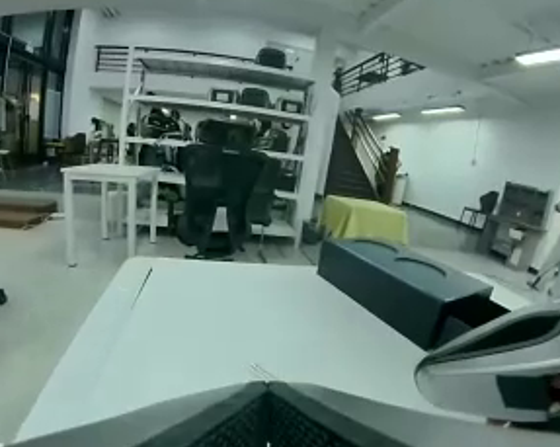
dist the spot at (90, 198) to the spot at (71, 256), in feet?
8.3ft
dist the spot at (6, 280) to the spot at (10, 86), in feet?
14.9ft
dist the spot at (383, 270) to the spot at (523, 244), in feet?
15.7ft
